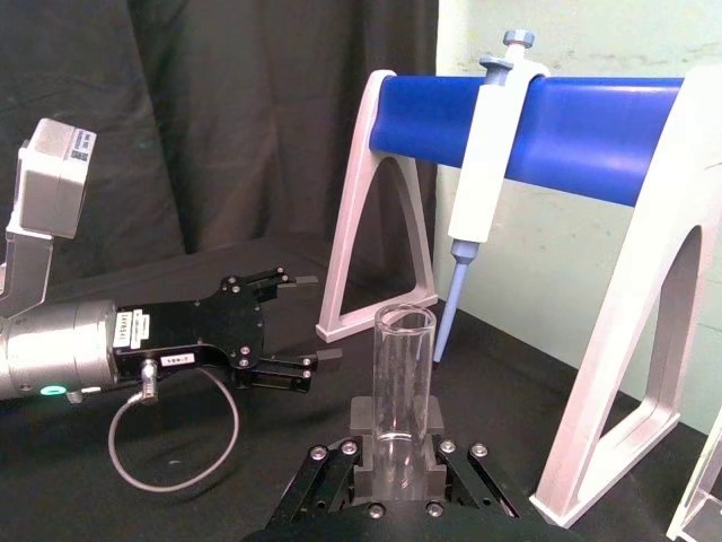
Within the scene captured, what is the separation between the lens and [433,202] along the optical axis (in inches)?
36.16

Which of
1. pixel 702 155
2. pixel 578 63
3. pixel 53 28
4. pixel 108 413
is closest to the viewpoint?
pixel 702 155

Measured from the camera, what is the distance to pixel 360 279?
0.633 meters

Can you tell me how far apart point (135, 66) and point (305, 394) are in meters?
0.488

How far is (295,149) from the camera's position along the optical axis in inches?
29.44

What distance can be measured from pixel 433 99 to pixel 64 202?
277 millimetres

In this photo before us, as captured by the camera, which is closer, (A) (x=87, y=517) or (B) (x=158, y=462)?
(A) (x=87, y=517)

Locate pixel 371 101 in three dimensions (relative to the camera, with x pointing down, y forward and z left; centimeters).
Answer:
(-16.3, 42.3, -1.1)

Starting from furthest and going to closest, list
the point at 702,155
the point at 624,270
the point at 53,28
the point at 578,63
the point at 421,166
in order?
1. the point at 421,166
2. the point at 578,63
3. the point at 53,28
4. the point at 624,270
5. the point at 702,155

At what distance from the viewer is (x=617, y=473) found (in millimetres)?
322

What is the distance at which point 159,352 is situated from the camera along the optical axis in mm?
287

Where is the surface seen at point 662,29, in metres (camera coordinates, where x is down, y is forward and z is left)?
(-0.303, 0.551, -0.378)

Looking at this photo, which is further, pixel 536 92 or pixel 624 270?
pixel 536 92

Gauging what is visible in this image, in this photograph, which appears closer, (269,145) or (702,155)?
(702,155)

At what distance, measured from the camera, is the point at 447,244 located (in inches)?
36.90

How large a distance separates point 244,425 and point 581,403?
0.264 meters

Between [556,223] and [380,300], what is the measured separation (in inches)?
14.68

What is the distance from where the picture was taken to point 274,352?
0.475 metres

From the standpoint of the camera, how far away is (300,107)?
72.6 cm

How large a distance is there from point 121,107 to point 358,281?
15.55 inches

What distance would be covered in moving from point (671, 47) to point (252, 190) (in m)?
0.616

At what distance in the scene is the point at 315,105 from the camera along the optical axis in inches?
28.96

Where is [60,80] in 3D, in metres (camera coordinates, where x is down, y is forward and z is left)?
(-0.236, 0.544, 0.371)
